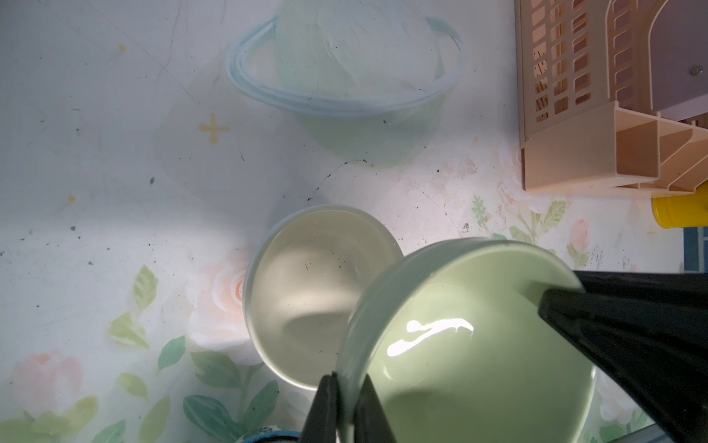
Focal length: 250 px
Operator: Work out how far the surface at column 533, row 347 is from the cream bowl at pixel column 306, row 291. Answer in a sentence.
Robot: The direct distance between the surface at column 533, row 347 and the cream bowl at pixel column 306, row 291 works out to 17 cm.
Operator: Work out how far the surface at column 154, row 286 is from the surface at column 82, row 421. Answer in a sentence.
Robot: The direct distance between the surface at column 154, row 286 and the surface at column 82, row 421 works out to 10 cm.
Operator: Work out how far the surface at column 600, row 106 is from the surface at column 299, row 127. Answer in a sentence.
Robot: The direct distance between the surface at column 600, row 106 and the surface at column 299, row 127 works out to 31 cm.
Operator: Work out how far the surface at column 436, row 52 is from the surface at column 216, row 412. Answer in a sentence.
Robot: The direct distance between the surface at column 436, row 52 and the surface at column 216, row 412 works out to 41 cm.
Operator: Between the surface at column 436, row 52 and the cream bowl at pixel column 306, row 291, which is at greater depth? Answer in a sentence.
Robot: For the surface at column 436, row 52 versus the cream bowl at pixel column 306, row 291, the deeper object is the surface at column 436, row 52.
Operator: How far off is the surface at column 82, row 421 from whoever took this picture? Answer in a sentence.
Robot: From where the picture was taken, the surface at column 82, row 421 is about 18 cm away.
